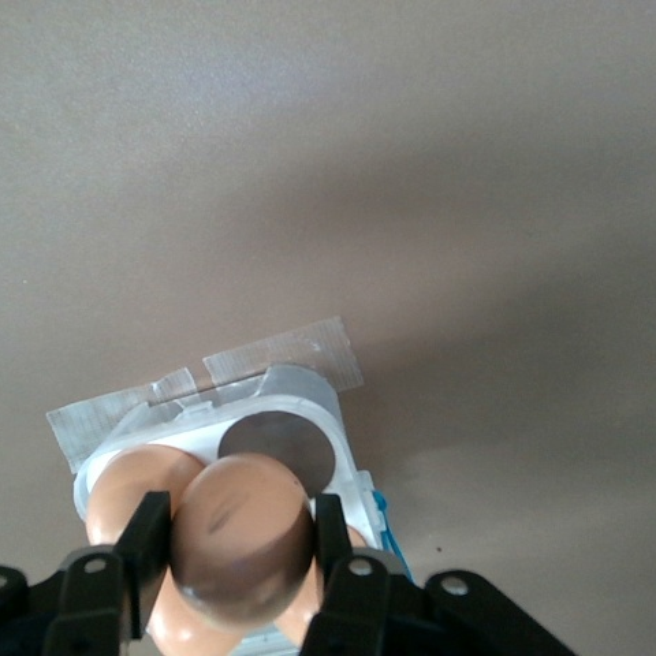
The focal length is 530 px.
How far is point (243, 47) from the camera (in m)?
0.17
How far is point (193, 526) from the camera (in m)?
0.14
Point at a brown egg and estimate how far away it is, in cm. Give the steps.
Location: (156, 468)
Edges: (87, 512), (195, 459)
Apparent span = √((195 - 87)² + (512 - 459)²) = 120 px
Physical span ≈ 4.0 cm
Depth = focal length × physical span / apparent span = 530 × 4.0 / 120 = 17.7 cm
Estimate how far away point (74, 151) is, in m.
0.19
